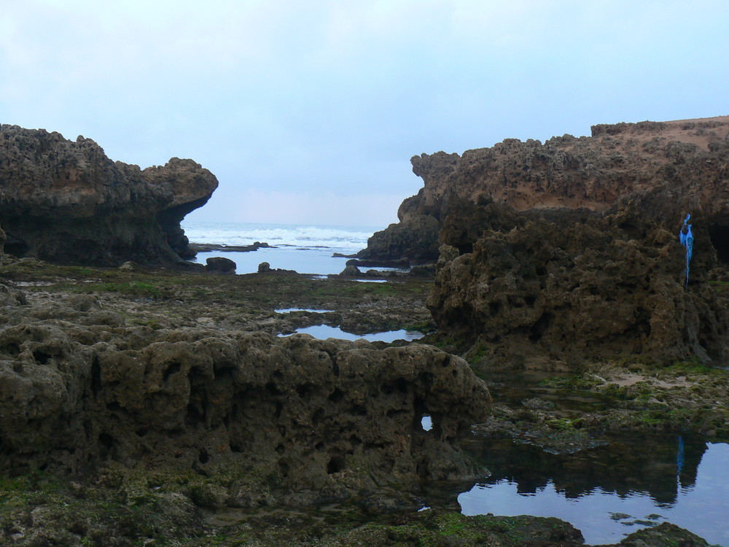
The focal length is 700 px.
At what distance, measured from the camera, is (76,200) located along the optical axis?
113 feet

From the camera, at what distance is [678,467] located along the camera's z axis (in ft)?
28.0

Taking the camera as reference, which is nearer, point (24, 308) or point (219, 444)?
point (219, 444)

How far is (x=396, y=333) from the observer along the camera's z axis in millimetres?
19797

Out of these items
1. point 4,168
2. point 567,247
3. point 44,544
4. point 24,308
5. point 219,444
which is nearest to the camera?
point 44,544

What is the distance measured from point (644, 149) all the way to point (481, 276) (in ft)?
93.9

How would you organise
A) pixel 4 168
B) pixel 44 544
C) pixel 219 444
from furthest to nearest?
pixel 4 168, pixel 219 444, pixel 44 544

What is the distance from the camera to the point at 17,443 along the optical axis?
5660 mm

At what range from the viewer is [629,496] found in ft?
24.0

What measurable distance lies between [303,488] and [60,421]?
2321mm

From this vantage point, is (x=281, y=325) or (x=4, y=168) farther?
(x=4, y=168)

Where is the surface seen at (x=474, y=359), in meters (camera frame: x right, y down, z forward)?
(2.40, 1.89, 15.21)

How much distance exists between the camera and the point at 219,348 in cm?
690

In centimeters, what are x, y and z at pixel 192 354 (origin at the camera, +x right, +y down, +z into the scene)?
(-167, 79, 673)

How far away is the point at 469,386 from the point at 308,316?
14.4 metres

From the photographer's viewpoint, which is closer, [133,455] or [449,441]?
[133,455]

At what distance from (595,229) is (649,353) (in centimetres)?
389

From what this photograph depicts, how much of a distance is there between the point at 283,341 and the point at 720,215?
31.9 meters

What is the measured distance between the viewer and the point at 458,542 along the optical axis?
5398 mm

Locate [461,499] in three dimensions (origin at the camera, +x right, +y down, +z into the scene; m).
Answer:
(0.98, 2.26, 6.98)

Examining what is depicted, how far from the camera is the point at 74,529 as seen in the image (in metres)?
5.03

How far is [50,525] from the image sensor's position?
4.96 metres

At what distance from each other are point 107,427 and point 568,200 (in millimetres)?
35383
